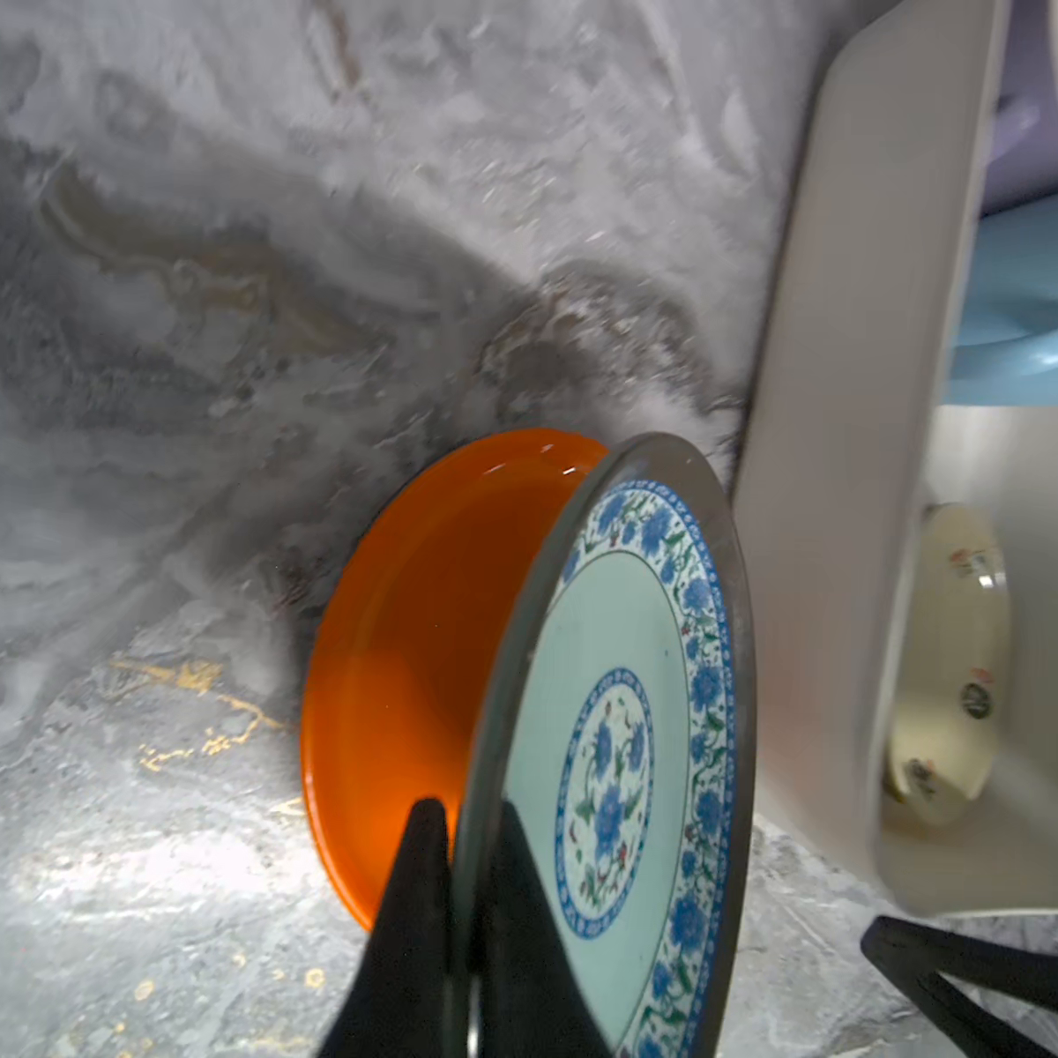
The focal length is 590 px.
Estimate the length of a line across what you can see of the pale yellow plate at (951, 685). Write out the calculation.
Physical span ≈ 15.8 cm
Opposite edges: (930, 823), (980, 512)
Span in the image = √((980 − 930)² + (823 − 512)²) = 315 px
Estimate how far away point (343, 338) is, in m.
0.174
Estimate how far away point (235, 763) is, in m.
0.162
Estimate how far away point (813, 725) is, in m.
0.196
